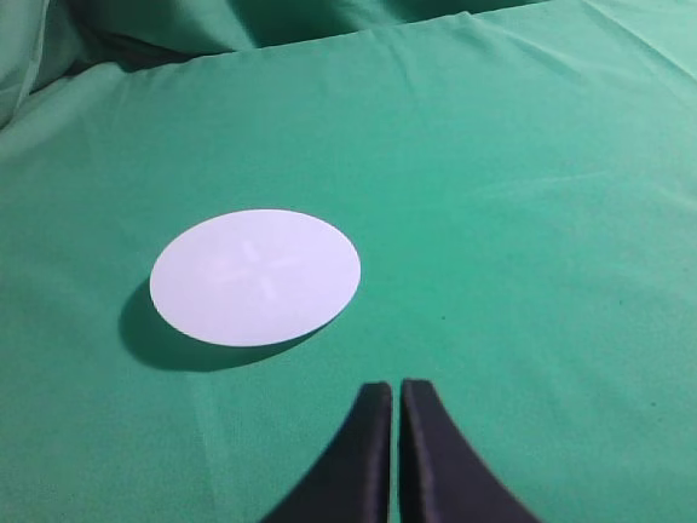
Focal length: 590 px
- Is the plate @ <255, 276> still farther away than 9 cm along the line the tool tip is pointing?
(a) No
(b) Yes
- b
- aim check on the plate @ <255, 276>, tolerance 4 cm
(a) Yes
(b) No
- b
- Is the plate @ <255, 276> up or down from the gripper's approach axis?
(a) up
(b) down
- b
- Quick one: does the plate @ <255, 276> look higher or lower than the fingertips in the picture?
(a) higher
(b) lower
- a
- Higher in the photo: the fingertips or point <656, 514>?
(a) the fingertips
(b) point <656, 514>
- a
